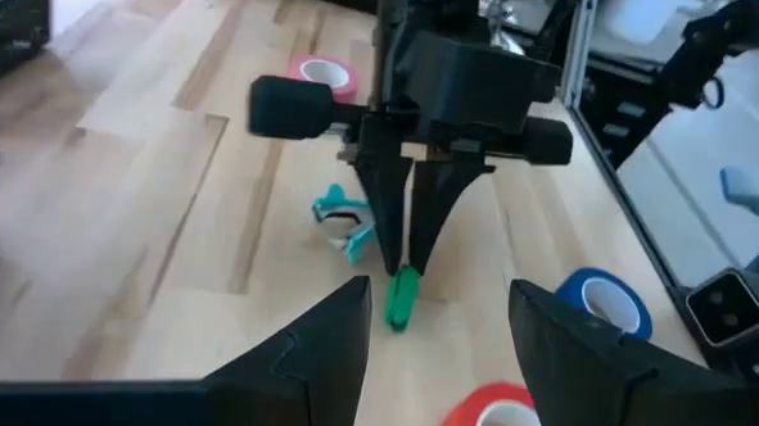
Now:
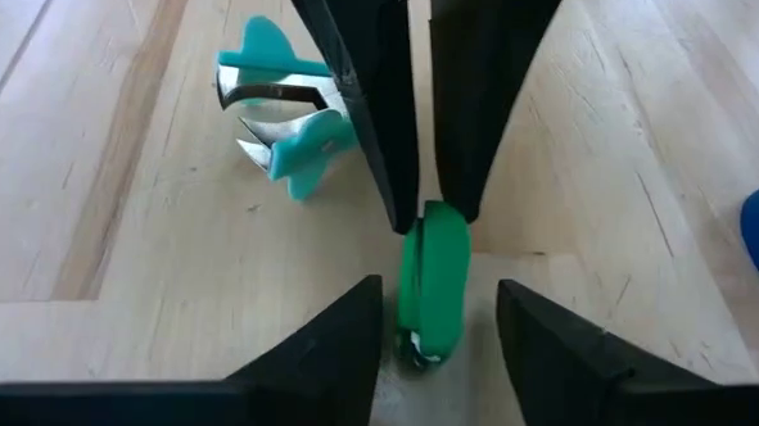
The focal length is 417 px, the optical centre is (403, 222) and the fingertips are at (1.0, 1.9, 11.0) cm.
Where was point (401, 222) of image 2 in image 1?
[391, 271]
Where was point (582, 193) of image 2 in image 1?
[470, 276]
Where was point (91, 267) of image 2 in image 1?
[243, 280]
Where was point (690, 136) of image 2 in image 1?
[533, 252]
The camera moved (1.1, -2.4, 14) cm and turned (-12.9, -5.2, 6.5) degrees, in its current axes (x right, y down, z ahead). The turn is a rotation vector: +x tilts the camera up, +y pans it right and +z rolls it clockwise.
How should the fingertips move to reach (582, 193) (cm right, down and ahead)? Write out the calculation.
Match in image 1: (470, 276)
Lens distortion: small
Corrected for the turn = (470, 276) rotated by (12.9, 5.2, -6.5) degrees = (510, 172)
Parallax in x = 510 - 582 = -72 px
Pixels from centre = 510 - 403 = 107 px
Depth = (focal length · move right - pixels from centre · move ahead) / parallax = (417 · 1.1 - 107 · 14) / (-72) = (458.7 - 1498) / (-72) = -1039.3 / (-72) = 14.4 cm
Right of the camera = (x - centre x) · depth / focal length = (582 - 403) · 14.4 / 417 = 6.2 cm
Down from the camera = (y - centre y) · depth / focal length = (193 - 222) · 14.4 / 417 = -1.0 cm
Offset = (right, down, depth) - fingertips = (6.2, -1.0, 14.4) - (1.0, 1.9, 11.0) = (5.2, -2.9, 3.4) cm
Would closing now pinch that exact spot? no
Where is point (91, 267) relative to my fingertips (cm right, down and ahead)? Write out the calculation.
Match in image 1: (243, 280)
Lens distortion: small
Corrected for the turn = (243, 280) rotated by (12.9, 5.2, -6.5) degrees = (288, 200)
Parallax in x = 288 - 91 = 197 px
Pixels from centre = 288 - 403 = -115 px
Depth = (focal length · move right - pixels from centre · move ahead) / parallax = (417 · 1.1 - (-115) · 14) / 197 = (458.7 - (-1610)) / 197 = 2068.7 / 197 = 10.5 cm
Right of the camera = (x - centre x) · depth / focal length = (91 - 403) · 10.5 / 417 = -7.9 cm
Down from the camera = (y - centre y) · depth / focal length = (267 - 222) · 10.5 / 417 = 1.1 cm
Offset = (right, down, depth) - fingertips = (-7.9, 1.1, 10.5) - (1.0, 1.9, 11.0) = (-8.9, -0.8, -0.5) cm
Would closing now pinch that exact spot? no
